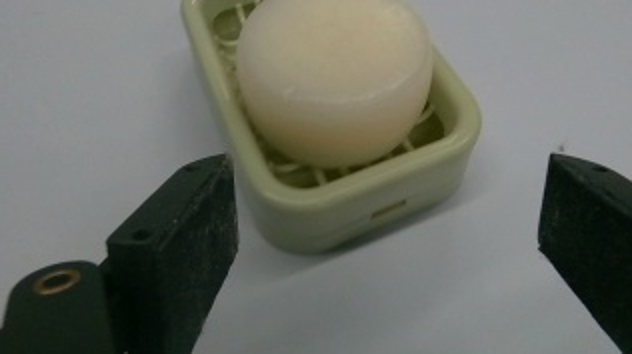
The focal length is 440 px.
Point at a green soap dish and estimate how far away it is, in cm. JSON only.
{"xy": [317, 207], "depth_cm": 13.0}
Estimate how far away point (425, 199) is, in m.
0.157
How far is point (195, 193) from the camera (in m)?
0.080
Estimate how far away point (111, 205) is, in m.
0.161
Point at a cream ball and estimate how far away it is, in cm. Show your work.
Pixel: (335, 51)
Edges: (237, 74), (431, 74)
Apparent span = 431 − 237 = 194 px
Physical span ≈ 6.3 cm
Distance = focal length × physical span / apparent span = 440 × 6.3 / 194 = 14.3 cm
